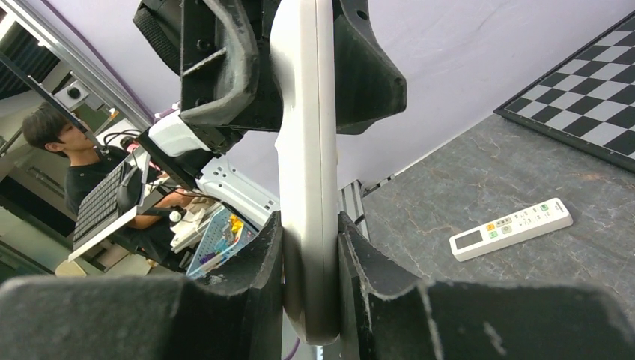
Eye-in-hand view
Query: Width across the white remote near 543,217, please.
Result: About 36 mm
Query: Where along the depth axis is the white remote near 543,217, counting from the camera?
Result: About 407 mm
